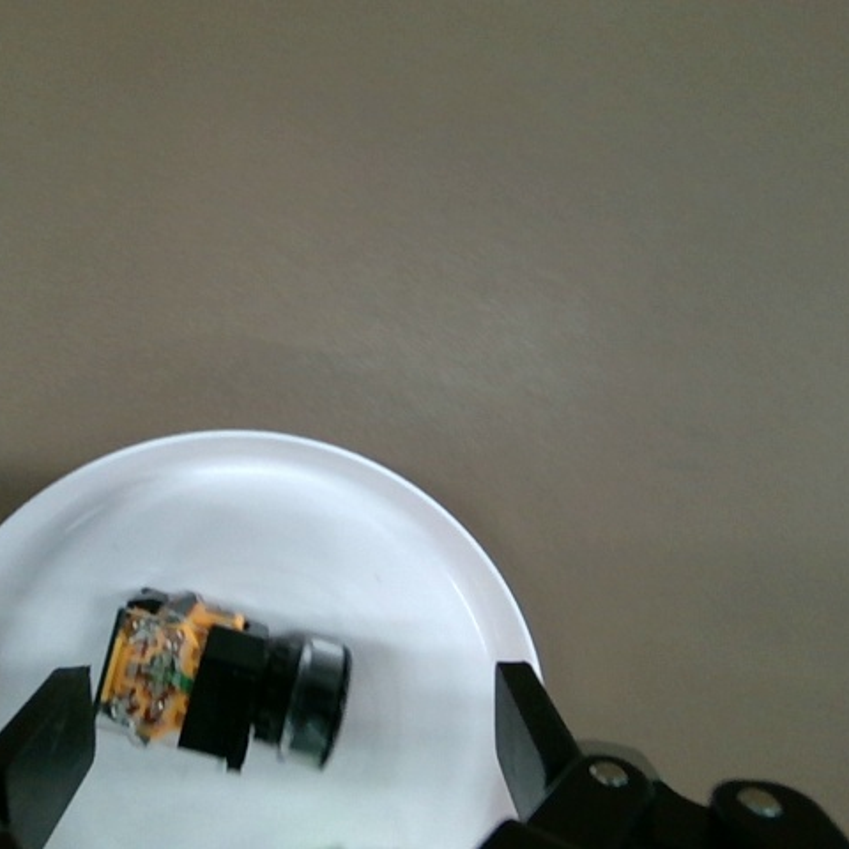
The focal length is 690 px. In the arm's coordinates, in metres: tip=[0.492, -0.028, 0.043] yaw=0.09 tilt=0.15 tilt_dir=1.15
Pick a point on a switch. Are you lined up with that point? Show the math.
Switch: pixel (218, 676)
Where the gripper would land: (291, 636)
Gap right in the picture ~ -0.020 m
Gap up in the picture ~ -0.007 m
Picture right, in the arm's axes = (cos(yaw), sin(yaw)) = (cos(0.09), sin(0.09)) = (0.996, 0.090)
Picture up, in the arm's axes = (-sin(yaw), cos(yaw)) = (-0.090, 0.996)
Move = gap right * picture right + gap up * picture up = -0.020 * (0.996, 0.090) + (-0.007) * (-0.090, 0.996) = (-0.019, -0.009) m
New position = tip + move = (0.492, -0.028) + (-0.019, -0.009) = (0.473, -0.037) m
Distance to move = sqrt((-0.019)**2 + (-0.009)**2) = 0.021 m
Lined up (within 0.02 m)? 0.021 >= 0.02, so no
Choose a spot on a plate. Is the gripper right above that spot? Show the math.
Plate: pixel (298, 515)
Where the gripper would land: (291, 636)
Gap right in the picture ~ 0.003 m
Gap up in the picture ~ 0.033 m
Picture right, in the arm's axes = (cos(yaw), sin(yaw)) = (cos(0.09), sin(0.09)) = (0.996, 0.090)
Picture up, in the arm's axes = (-sin(yaw), cos(yaw)) = (-0.090, 0.996)
Move = gap right * picture right + gap up * picture up = 0.003 * (0.996, 0.090) + 0.033 * (-0.090, 0.996) = (0.000, 0.033) m
New position = tip + move = (0.492, -0.028) + (0.000, 0.033) = (0.492, 0.005) m
Distance to move = sqrt(0.000**2 + 0.033**2) = 0.033 m
Lined up (within 0.02 m)? 0.033 >= 0.02, so no
